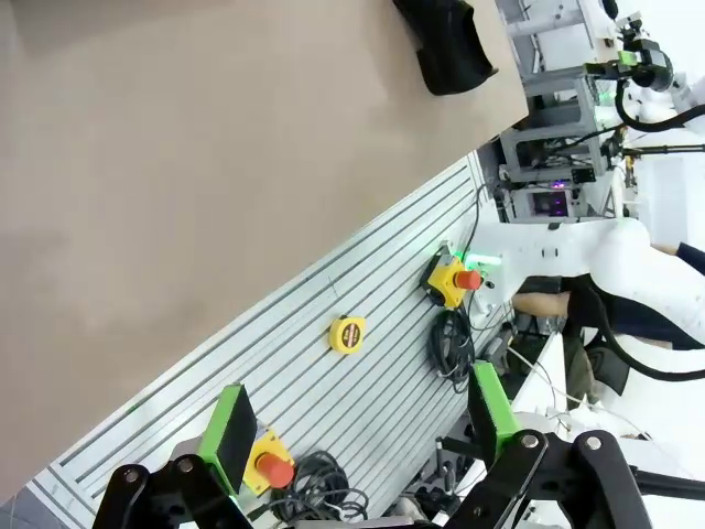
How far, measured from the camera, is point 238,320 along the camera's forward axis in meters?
0.521

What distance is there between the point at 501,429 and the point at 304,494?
0.585 meters

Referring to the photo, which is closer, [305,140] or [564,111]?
[305,140]

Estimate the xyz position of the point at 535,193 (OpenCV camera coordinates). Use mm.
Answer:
(1312, -558, 2644)

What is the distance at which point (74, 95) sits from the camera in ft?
0.801

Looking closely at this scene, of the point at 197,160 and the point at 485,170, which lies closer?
the point at 197,160

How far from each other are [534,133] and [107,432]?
105.37 inches

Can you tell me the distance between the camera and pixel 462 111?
0.621 meters

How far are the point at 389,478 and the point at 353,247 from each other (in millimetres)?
493

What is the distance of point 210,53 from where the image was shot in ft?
1.062

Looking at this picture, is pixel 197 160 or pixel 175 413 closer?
pixel 197 160

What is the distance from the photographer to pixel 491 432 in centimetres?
10.6

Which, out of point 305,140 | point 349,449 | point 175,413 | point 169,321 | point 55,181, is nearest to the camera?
point 55,181

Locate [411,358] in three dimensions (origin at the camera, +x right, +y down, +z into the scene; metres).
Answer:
(0.116, 0.174, 0.780)

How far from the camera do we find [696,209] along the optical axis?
2117 mm

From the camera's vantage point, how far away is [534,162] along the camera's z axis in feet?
8.386

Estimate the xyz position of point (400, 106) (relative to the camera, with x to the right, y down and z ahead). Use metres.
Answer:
(0.064, -0.224, 0.511)

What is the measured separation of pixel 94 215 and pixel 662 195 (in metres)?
3.228

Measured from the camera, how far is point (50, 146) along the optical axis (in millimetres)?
237

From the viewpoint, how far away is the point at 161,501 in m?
0.087

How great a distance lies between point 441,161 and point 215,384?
0.455 metres

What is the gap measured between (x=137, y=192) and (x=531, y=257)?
2.394ft

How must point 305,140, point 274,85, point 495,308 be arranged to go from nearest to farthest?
point 274,85
point 305,140
point 495,308
